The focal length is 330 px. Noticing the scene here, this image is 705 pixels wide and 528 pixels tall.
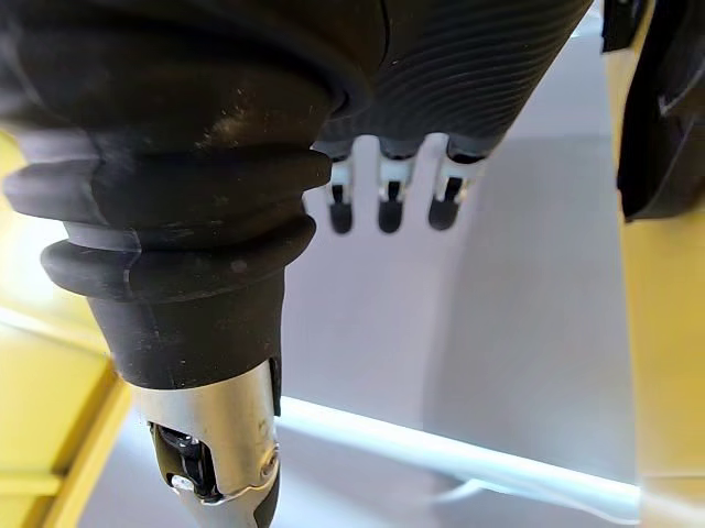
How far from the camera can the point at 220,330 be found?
68 millimetres

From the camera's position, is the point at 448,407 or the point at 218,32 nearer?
the point at 218,32

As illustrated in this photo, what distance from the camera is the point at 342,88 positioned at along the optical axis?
0.071 meters

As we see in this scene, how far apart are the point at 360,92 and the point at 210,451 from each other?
91mm

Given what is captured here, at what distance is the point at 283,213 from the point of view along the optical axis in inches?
2.64

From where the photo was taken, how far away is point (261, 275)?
67mm

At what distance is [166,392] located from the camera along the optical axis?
7.1 cm

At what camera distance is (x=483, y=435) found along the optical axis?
637 millimetres

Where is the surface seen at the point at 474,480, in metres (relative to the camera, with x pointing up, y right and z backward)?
(-0.371, 0.237, -0.609)

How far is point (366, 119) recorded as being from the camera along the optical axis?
11.1 centimetres

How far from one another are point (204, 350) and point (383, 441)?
71.9 cm

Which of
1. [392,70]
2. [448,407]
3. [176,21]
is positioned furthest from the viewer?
[448,407]

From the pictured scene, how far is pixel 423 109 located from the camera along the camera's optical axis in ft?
0.340

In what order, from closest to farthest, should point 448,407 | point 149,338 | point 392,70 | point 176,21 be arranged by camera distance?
1. point 176,21
2. point 149,338
3. point 392,70
4. point 448,407

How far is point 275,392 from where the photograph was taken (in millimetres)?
88

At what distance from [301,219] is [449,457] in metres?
0.701

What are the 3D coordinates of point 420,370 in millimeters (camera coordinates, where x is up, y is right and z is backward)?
(-206, 168, -735)

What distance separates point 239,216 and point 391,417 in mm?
738

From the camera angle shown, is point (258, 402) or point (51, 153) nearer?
point (51, 153)

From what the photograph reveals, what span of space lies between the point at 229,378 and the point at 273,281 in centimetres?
2.4

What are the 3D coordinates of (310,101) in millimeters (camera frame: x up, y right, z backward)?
(33, -6, -63)

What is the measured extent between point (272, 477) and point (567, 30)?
0.141 meters
